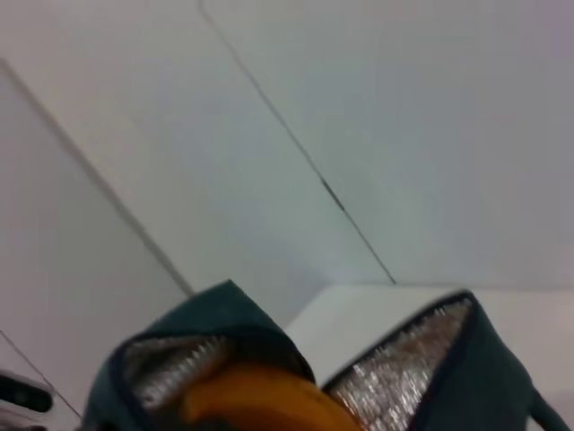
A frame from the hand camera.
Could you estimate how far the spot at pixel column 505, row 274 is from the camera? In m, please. 0.479 m
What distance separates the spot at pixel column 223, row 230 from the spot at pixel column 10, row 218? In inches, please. 24.5 in
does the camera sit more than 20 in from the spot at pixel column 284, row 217 yes
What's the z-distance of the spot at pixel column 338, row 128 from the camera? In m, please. 0.508 m
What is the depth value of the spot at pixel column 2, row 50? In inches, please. 45.1 in
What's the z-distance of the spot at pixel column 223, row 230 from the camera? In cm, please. 90.1 cm
